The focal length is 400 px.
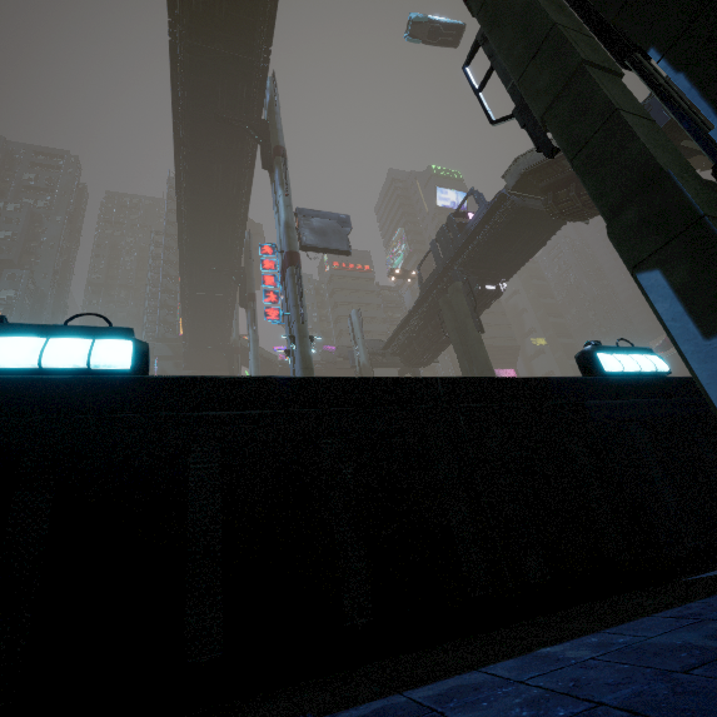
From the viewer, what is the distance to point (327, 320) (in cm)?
7189

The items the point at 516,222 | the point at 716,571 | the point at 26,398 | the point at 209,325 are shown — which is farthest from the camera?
the point at 209,325

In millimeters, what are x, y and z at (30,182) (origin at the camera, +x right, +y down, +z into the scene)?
(-55820, -30032, 66830)

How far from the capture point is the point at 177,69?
25.1 meters

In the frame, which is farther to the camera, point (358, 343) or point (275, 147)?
point (358, 343)

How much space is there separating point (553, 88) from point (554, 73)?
0.19m

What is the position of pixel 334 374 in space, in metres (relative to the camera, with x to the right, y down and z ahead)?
(-3.63, 2.43, 60.15)

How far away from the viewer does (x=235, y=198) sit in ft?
109

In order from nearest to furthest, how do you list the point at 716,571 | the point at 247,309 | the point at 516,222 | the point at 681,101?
the point at 716,571 < the point at 681,101 < the point at 516,222 < the point at 247,309

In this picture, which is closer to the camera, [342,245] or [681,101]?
[681,101]

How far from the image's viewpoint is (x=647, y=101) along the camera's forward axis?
16.2 meters

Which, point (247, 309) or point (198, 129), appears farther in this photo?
point (247, 309)

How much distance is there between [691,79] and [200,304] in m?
46.2

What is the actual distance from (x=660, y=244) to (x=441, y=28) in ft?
112

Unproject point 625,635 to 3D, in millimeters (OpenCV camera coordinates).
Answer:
(1403, 1458, 2144)

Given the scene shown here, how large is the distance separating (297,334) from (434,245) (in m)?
15.6

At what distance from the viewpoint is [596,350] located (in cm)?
486

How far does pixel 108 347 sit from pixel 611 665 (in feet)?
11.2

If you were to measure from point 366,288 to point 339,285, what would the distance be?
519 centimetres

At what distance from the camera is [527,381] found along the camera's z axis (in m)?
4.22

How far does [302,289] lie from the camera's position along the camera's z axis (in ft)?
64.9

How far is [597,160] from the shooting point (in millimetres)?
4879

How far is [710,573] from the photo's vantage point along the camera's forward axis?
354cm
